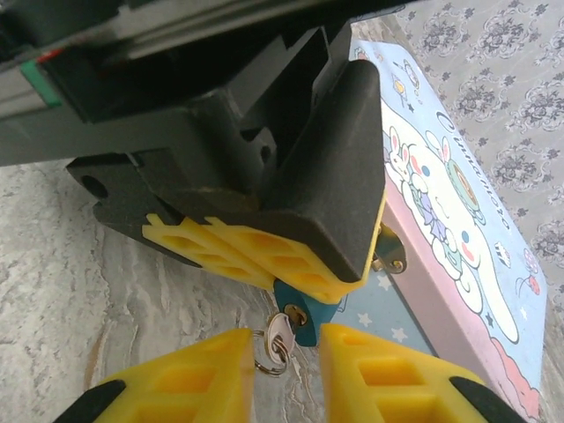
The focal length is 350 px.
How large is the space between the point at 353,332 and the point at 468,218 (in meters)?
0.11

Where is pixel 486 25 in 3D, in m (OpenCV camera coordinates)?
(0.289, -0.264, 0.484)

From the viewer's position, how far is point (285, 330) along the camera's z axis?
10.5 centimetres

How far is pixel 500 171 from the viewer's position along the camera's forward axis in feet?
1.63

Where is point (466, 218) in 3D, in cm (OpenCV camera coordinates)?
(8.8, 0.3, 16.4)

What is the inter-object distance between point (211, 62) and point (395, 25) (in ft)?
1.85

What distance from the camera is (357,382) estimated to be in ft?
0.21

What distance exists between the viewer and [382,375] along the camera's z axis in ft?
0.24

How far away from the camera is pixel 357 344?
0.08m

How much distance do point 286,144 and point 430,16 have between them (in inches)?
23.45

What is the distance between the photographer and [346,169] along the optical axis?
6.6cm

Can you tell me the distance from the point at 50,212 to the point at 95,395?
85mm

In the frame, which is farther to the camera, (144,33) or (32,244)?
(32,244)

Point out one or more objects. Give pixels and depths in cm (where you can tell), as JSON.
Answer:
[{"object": "key", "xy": [280, 335], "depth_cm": 10.3}, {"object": "padlock", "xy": [310, 315], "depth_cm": 10.4}, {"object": "wire ring", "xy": [264, 359]}]

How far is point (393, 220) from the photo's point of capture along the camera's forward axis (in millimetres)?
122

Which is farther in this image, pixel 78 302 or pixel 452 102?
pixel 452 102

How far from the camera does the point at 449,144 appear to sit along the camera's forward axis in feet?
0.64

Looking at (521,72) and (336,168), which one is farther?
(521,72)
